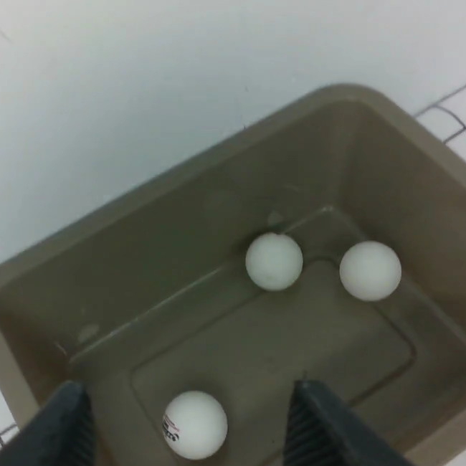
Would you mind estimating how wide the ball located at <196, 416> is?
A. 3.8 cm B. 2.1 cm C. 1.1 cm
A

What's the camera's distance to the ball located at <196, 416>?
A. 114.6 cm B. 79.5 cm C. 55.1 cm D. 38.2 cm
D

